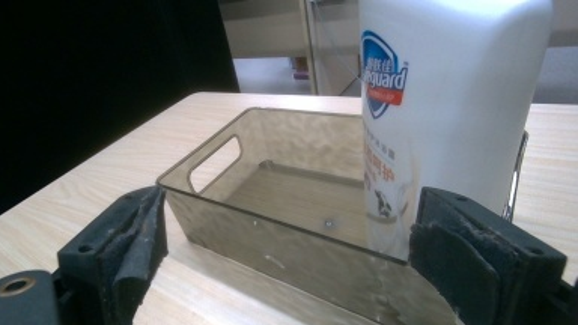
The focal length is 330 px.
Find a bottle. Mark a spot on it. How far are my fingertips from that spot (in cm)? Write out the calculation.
Where the fingertips would meet: at (284, 199), depth ≈ 11.2 cm
Bottle: at (452, 51), depth ≈ 10.9 cm
Forward = object depth - fingertip depth = 10.9 - 11.2 = -0.3 cm
Right of the fingertips ≈ 5.6 cm
Down from the fingertips ≈ -5.0 cm
Total distance = √(forward² + right² + down²) = √((-0.3)² + 5.6² + (-5.0)²) = 7.5 cm
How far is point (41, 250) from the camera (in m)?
0.39
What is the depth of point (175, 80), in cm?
155.1
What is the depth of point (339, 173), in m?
0.37
